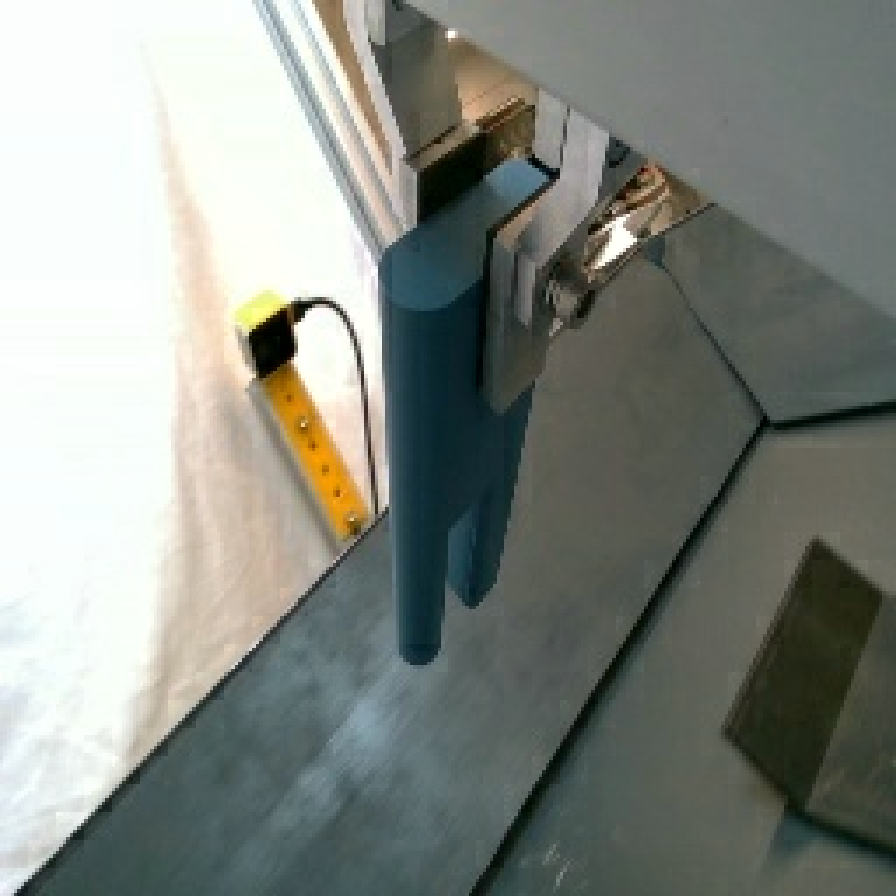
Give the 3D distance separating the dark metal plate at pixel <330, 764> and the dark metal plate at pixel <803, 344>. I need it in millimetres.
roughly 482mm
